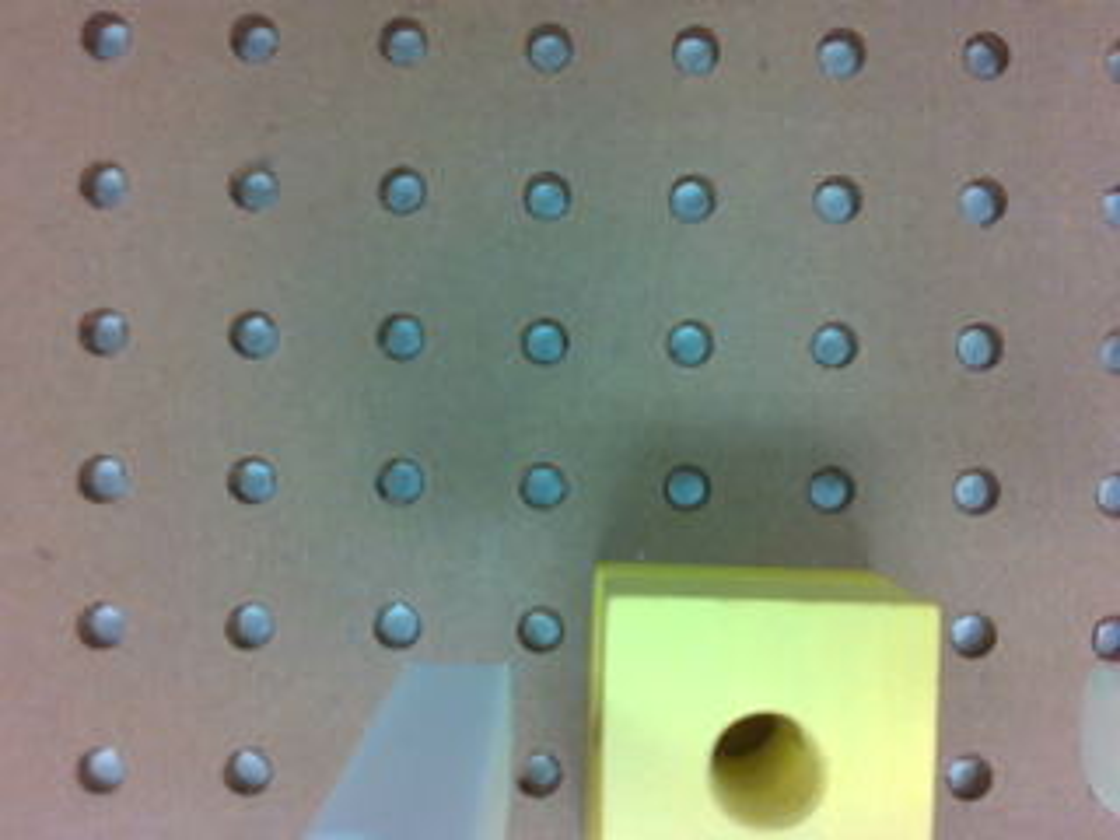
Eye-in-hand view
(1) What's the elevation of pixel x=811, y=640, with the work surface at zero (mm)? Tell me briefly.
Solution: It's 30 mm up.
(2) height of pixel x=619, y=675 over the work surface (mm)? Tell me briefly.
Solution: Its height is 31 mm.
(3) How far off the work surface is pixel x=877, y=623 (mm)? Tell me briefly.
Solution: Its height is 31 mm.
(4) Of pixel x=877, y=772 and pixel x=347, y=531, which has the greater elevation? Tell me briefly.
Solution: It's pixel x=877, y=772.
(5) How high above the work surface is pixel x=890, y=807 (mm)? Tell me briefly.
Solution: Its height is 31 mm.
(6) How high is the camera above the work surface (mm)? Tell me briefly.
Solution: It's 187 mm up.
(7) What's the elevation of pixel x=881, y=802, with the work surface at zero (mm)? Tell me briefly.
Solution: Its height is 31 mm.
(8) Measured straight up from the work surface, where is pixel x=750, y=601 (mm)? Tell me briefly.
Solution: It's 30 mm up.
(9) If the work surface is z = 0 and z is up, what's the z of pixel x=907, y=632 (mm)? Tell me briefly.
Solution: Its height is 31 mm.
